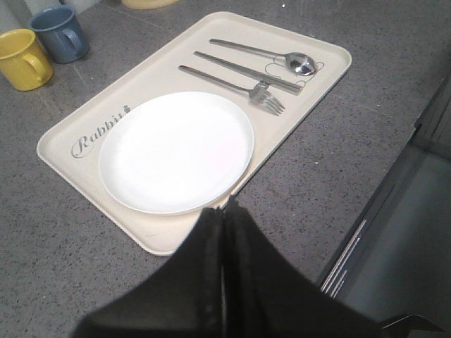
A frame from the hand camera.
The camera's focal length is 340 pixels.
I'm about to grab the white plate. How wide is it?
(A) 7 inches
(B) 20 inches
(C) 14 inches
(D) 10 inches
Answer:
A
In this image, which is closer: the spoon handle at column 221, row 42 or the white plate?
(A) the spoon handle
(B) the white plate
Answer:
B
